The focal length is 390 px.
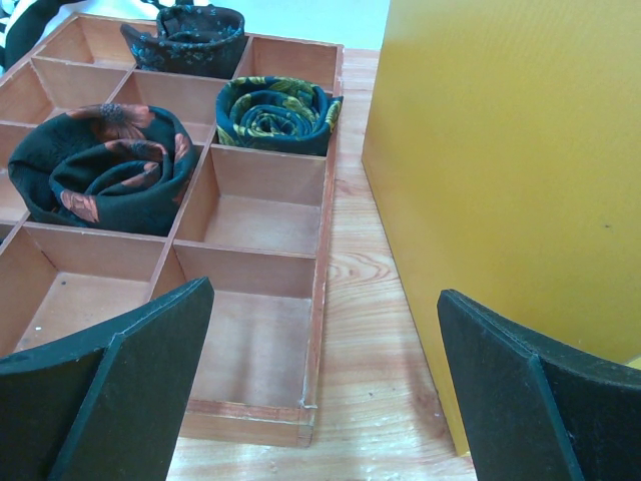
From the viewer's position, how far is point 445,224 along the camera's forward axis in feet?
0.650

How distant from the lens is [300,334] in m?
0.239

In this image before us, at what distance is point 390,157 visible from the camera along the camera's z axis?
270mm

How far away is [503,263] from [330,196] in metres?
0.129

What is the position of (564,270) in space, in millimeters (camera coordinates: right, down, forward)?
(74, 8, 121)

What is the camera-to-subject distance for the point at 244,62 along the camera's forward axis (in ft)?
1.147

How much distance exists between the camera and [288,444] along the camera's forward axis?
19.5 cm

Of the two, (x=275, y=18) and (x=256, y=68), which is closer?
(x=256, y=68)

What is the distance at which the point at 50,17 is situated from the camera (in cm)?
34.4

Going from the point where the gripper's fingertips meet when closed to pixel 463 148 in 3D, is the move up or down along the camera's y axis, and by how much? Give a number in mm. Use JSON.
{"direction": "up", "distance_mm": 61}

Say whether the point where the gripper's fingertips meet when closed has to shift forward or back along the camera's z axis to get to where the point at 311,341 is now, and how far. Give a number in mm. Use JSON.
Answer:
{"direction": "forward", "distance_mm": 36}

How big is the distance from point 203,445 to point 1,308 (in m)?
0.132

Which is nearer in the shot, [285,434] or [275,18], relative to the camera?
[285,434]

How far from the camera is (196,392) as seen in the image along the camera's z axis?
0.213 meters

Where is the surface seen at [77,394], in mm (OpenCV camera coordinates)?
(-45, 27, 70)

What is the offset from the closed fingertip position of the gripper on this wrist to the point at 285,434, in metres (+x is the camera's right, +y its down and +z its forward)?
(-0.018, 0.070, 0.032)

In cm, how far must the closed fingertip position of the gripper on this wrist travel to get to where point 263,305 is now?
10.8

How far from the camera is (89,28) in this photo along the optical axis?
0.374 metres

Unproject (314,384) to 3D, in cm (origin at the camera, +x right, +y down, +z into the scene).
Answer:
(-0.5, 6.1, 17.1)

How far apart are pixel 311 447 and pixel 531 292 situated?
0.445 feet

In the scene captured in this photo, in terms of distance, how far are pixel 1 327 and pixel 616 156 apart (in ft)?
0.925

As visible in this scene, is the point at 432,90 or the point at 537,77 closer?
the point at 537,77

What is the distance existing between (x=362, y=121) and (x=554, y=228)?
0.282 meters

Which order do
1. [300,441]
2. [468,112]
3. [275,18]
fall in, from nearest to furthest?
[468,112], [300,441], [275,18]

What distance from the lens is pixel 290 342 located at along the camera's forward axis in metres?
0.235

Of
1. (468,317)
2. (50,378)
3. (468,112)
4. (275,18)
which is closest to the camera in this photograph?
(50,378)

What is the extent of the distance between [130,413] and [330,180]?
19.8cm
